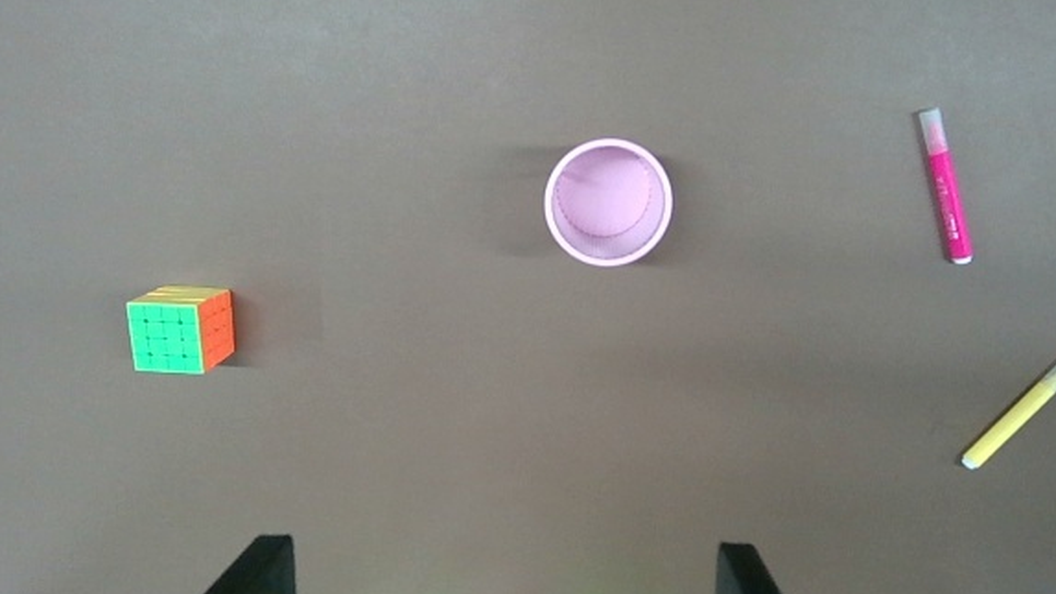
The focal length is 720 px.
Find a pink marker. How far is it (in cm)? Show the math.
Position in the image: (957, 238)
Opposite edges: (930, 110), (961, 262)
Apparent span = sqrt((961 - 930)^2 + (262 - 110)^2) = 155 px
Physical span: about 12.8 cm
Distance = focal length * physical span / apparent span = 720 * 12.8 / 155 = 59.5 cm
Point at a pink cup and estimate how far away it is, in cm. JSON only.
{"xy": [609, 192], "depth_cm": 58.9}
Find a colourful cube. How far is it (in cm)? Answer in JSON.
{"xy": [179, 325], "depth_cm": 58.2}
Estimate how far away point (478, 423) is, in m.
0.657
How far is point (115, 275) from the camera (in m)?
0.633
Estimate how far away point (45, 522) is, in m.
0.701
